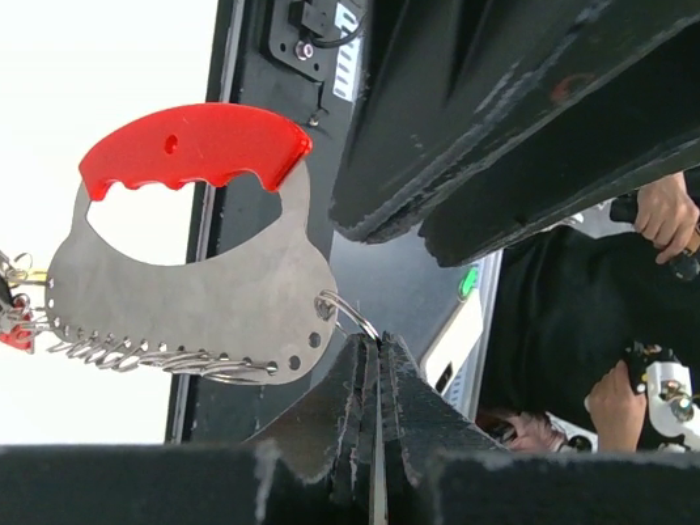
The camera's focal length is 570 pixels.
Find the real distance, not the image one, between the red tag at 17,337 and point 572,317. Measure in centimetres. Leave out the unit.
88
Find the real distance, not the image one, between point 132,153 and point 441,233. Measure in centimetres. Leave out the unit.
13
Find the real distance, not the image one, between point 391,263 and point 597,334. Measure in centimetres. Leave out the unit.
53
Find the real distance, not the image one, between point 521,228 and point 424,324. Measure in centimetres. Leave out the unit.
57
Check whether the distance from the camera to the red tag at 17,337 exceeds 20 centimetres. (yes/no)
Yes.
